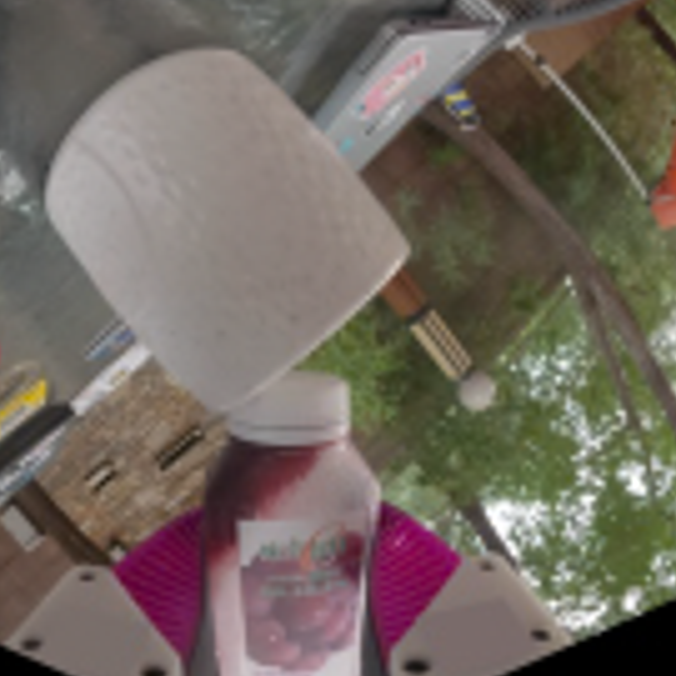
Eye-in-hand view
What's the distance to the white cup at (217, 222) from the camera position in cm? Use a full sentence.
The camera is separated from the white cup at (217, 222) by 12.0 centimetres.
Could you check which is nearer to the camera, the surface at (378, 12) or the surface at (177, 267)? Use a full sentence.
Between the surface at (378, 12) and the surface at (177, 267), the lens is nearest to the surface at (177, 267).
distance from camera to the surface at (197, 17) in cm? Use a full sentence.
The distance between the lens and the surface at (197, 17) is 12.0 centimetres.
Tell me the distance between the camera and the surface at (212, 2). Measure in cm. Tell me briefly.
The depth at the surface at (212, 2) is 11.8 centimetres.
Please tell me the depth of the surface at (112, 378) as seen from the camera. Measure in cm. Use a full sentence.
The distance from the camera to the surface at (112, 378) comes out to 55.8 centimetres.
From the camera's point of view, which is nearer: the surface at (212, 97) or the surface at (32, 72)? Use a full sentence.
Of the surface at (212, 97) and the surface at (32, 72), nearest the camera position is the surface at (32, 72).
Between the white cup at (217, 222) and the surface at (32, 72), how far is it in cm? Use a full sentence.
The straight-line distance between the surface at (32, 72) and the white cup at (217, 222) is 7.7 centimetres.
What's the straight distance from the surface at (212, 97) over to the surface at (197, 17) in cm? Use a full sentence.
The distance separating the surface at (212, 97) and the surface at (197, 17) is roughly 4.0 centimetres.
